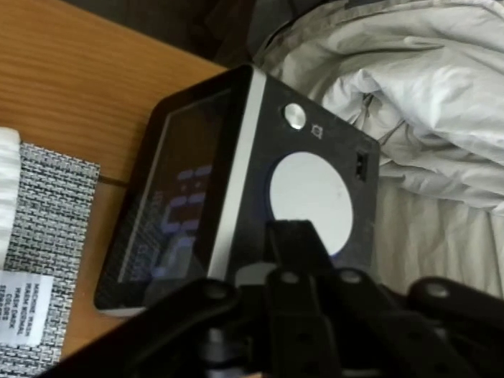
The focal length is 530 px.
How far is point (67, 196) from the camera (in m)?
0.215
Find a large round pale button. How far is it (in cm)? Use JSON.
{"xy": [309, 192], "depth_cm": 19.0}
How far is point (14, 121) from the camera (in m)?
0.213
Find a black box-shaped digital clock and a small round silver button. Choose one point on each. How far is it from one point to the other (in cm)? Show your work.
Black box-shaped digital clock: pixel (251, 159), depth: about 18.4 cm
Small round silver button: pixel (296, 118), depth: about 19.9 cm
Difference in the image plane: about 2.5 cm
Depth difference = 19.9 - 18.4 = 1.5 cm
Distance = sqrt(difference in the image plane^2 + depth difference^2) = sqrt(2.5^2 + 1.5^2) = 2.9 cm
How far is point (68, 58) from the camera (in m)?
0.234
